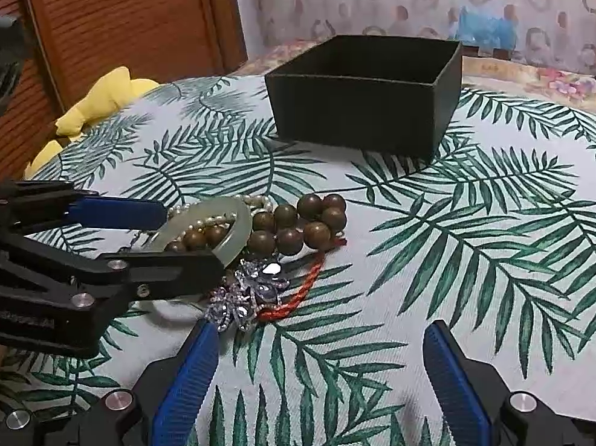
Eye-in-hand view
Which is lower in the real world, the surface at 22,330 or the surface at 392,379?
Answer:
The surface at 392,379.
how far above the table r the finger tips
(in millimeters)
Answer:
27 millimeters.
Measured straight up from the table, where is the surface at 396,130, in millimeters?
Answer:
22 millimeters.
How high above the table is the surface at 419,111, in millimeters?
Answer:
38 millimeters.
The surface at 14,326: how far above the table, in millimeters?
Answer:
76 millimeters.
